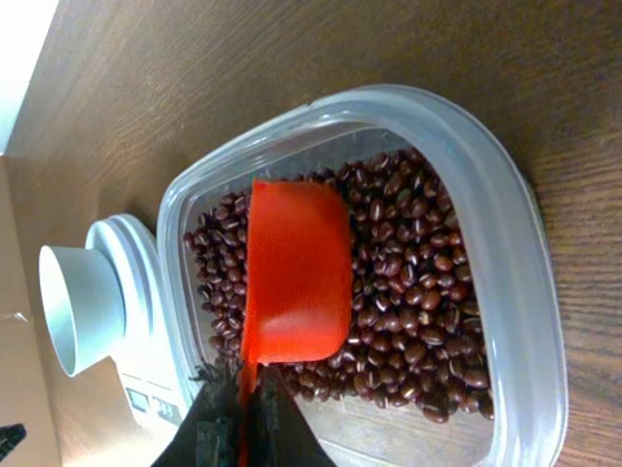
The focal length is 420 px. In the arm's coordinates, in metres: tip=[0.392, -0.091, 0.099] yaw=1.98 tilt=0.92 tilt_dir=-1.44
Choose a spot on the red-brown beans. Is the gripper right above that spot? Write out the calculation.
Red-brown beans: at (411, 299)
Spot straight below the gripper: (433, 307)
Gap right in the image ≈ -0.007 m
Gap up in the image ≈ 0.002 m
Image right, in the arm's axes = (cos(yaw), sin(yaw)) = (cos(1.98), sin(1.98)) = (-0.398, 0.917)
Image up, in the arm's axes = (-sin(yaw), cos(yaw)) = (-0.917, -0.398)
Move = gap right × image right + gap up × image up = -0.007 × (-0.398, 0.917) + 0.002 × (-0.917, -0.398) = (0.001, -0.007) m
New position = tip + move = (0.392, -0.091) + (0.001, -0.007) = (0.393, -0.098) m
Distance to move = √(0.001² + (-0.007)²) = 0.007 m
Lined up (within 0.02 m)? 0.007 < 0.02, so yes
